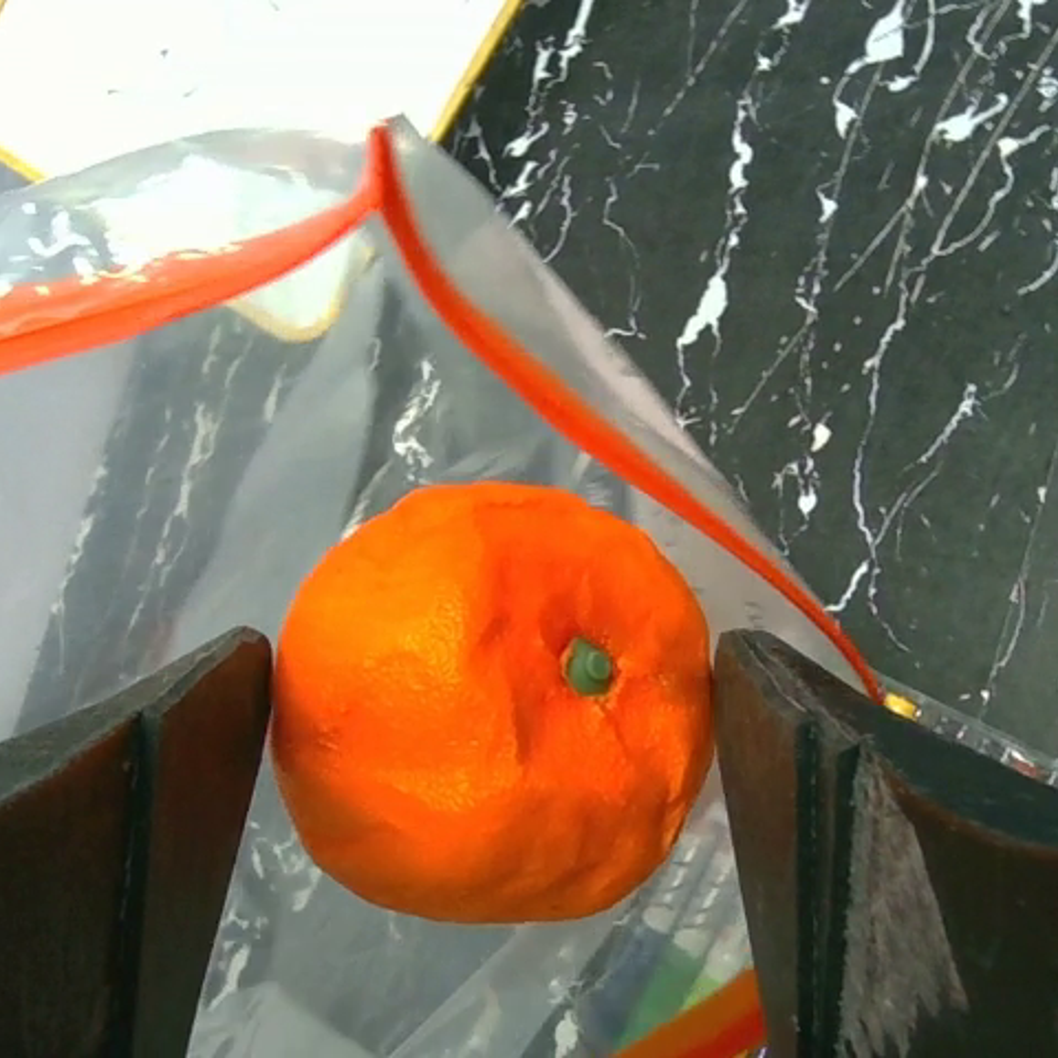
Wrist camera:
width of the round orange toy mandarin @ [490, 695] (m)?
about 0.063 m
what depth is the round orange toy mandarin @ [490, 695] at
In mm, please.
about 122 mm
